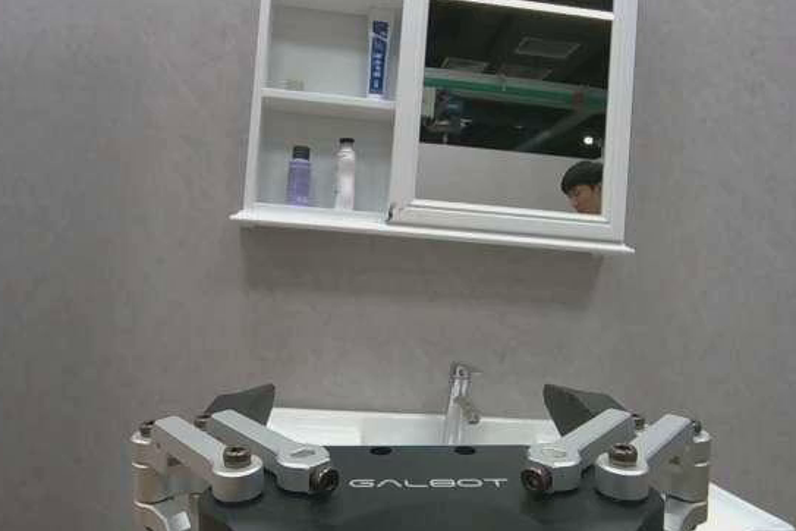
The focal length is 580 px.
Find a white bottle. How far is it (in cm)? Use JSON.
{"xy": [343, 172], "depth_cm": 114.2}
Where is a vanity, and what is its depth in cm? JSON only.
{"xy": [400, 429], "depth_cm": 119.0}
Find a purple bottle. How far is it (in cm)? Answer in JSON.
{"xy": [296, 175], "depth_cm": 112.0}
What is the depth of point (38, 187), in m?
1.155
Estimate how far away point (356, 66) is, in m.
1.204
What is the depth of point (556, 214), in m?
1.149
